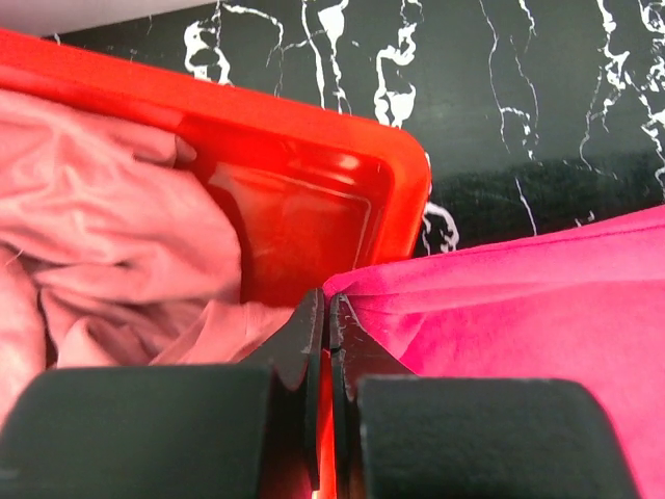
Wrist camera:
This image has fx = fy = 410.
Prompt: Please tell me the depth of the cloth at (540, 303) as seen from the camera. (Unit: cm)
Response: 19.5 centimeters

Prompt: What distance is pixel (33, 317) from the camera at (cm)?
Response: 19.4 centimeters

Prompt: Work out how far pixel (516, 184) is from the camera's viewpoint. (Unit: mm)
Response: 219 millimeters

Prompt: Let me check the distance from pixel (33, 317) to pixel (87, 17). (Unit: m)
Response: 0.173 meters

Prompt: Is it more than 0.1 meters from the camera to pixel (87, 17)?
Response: yes

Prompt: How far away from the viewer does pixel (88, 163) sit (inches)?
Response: 8.5 inches

